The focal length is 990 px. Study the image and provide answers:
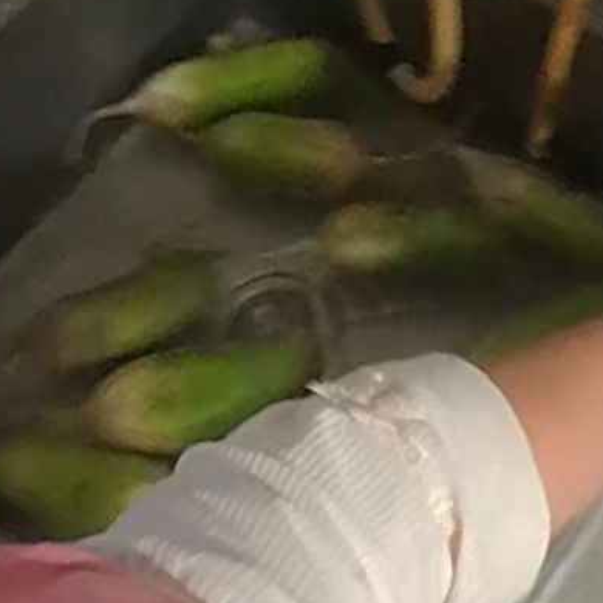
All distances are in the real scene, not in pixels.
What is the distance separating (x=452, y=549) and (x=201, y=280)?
494mm

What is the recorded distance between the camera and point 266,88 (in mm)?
895

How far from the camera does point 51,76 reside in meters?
0.813

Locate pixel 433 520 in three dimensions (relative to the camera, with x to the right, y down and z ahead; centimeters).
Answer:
(4.8, 7.9, 35.4)

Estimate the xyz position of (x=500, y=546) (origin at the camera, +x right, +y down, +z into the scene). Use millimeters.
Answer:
(75, 92, 367)

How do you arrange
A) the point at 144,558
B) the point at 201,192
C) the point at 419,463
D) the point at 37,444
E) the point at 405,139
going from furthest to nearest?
the point at 201,192
the point at 405,139
the point at 37,444
the point at 419,463
the point at 144,558

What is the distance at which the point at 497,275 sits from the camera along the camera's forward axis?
85.3 centimetres

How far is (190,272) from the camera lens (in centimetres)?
81.8

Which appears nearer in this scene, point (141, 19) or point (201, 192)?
point (141, 19)

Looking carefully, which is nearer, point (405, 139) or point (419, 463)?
point (419, 463)

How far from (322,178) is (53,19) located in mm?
243

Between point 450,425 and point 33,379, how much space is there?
537mm

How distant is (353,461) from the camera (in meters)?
0.343

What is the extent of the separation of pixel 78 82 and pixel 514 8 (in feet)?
1.213

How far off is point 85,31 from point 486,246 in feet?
1.237

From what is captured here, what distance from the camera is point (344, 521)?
31.8 centimetres

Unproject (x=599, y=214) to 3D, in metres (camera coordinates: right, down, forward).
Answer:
(0.253, -0.074, 0.831)

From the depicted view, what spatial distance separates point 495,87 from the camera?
84.7 centimetres

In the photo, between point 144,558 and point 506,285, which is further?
point 506,285

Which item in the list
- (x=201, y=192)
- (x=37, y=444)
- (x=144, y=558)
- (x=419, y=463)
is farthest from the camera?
(x=201, y=192)

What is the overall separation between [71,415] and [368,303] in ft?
0.860

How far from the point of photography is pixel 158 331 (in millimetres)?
819

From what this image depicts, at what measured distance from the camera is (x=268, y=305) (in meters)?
0.854
